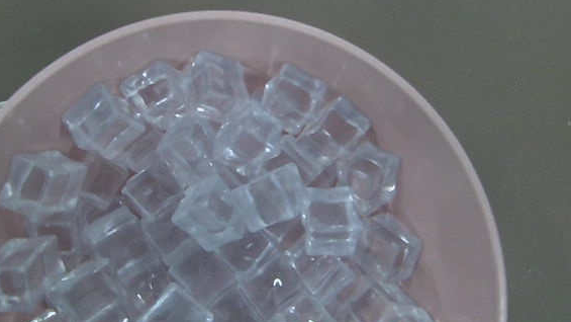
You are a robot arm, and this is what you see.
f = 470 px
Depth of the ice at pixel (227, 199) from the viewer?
0.201 meters.
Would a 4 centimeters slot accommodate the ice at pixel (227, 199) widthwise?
Yes.
